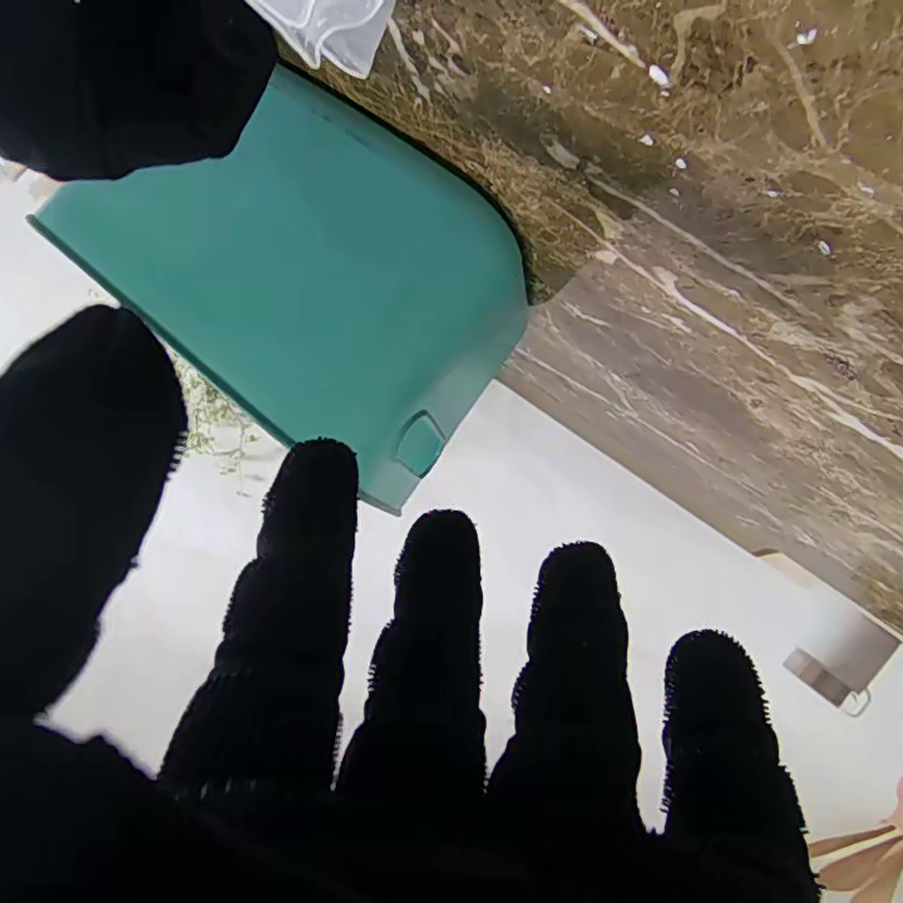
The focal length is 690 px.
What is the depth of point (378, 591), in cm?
65.9
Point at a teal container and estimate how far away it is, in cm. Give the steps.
Location: (314, 261)
Edges: (206, 376), (409, 145)
Size in the image = √((409 - 206)² + (376 - 145)²) = 308 px
Actual size ≈ 14.3 cm
Depth = focal length × actual size / size in the image = 690 × 14.3 / 308 = 32.0 cm
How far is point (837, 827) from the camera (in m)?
0.498
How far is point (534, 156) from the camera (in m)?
0.265
